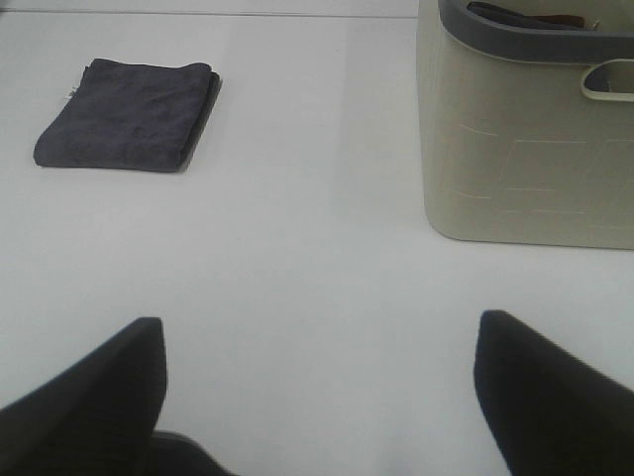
Of pixel (x=225, y=430) and pixel (x=580, y=448), the camera is closer to pixel (x=580, y=448).
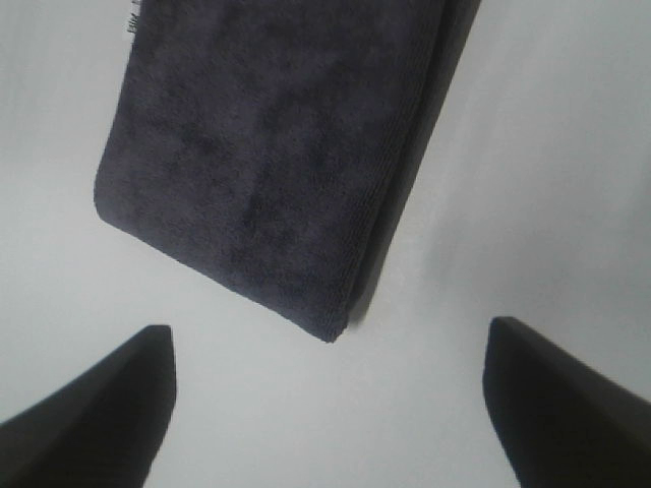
Of pixel (x=75, y=114) and pixel (x=146, y=14), the camera is closer to pixel (x=146, y=14).
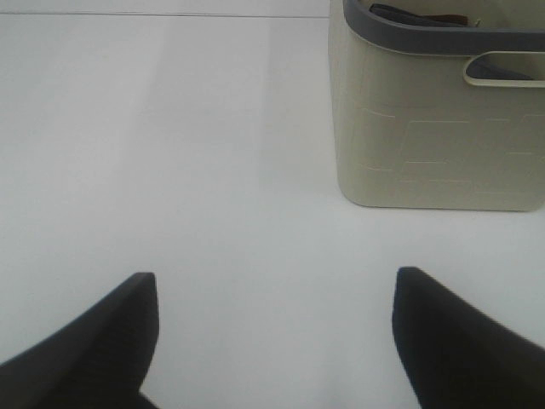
Of pixel (x=498, y=154) and pixel (x=289, y=158), the camera is closer to pixel (x=498, y=154).
